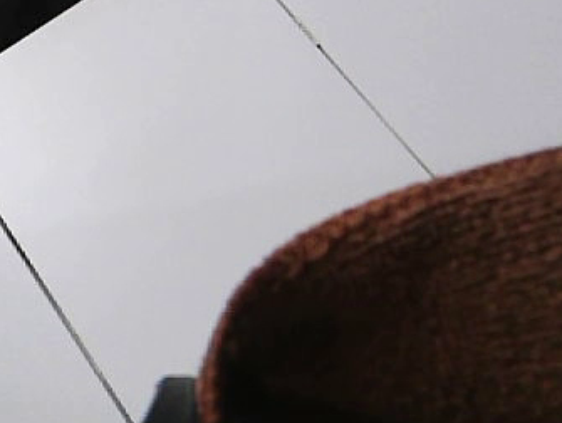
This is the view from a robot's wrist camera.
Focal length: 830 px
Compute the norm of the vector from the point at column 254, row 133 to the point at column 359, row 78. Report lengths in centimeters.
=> 12.7 cm
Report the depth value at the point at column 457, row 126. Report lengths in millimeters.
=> 865 mm
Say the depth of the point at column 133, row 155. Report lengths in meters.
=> 0.866 m
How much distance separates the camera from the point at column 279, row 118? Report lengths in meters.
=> 0.876 m
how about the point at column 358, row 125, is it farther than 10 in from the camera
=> Yes
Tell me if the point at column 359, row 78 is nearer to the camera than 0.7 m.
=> No
